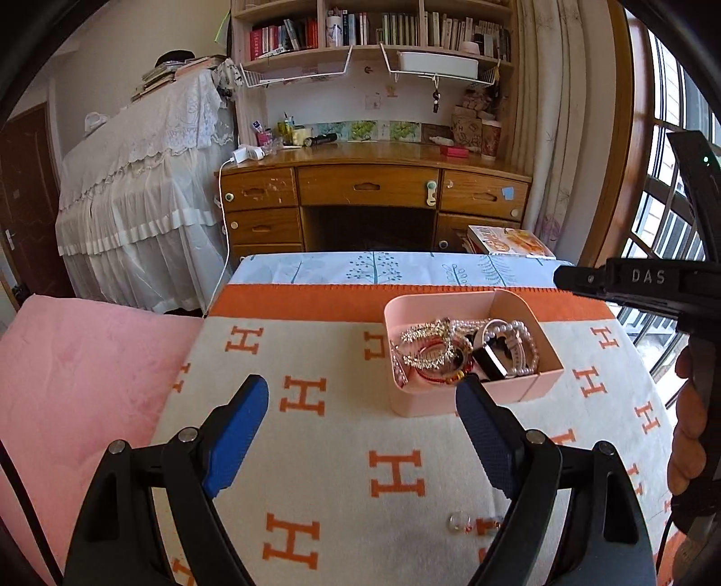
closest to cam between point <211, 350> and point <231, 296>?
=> Point <211, 350>
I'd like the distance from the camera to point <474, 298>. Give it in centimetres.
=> Around 31.9 centimeters
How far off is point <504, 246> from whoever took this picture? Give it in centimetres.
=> Around 69.4 centimeters
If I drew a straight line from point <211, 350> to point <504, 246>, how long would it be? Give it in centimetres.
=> Around 74.4 centimeters
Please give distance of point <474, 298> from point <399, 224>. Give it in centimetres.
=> Around 103.1 centimeters
